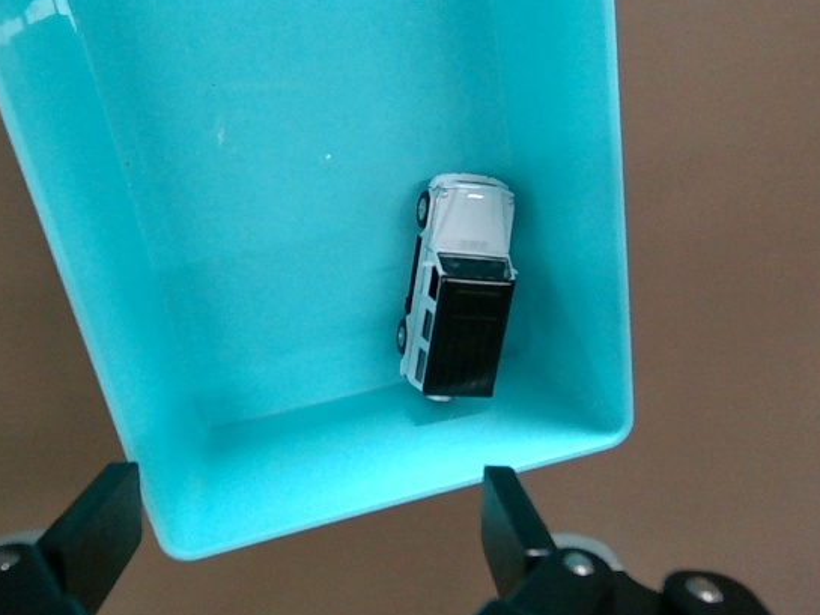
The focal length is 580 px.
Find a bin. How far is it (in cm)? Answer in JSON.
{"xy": [279, 160], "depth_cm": 32.7}
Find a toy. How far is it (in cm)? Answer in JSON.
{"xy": [462, 289], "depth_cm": 31.2}
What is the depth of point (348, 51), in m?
0.316
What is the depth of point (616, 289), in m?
0.270
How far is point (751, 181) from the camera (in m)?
0.378
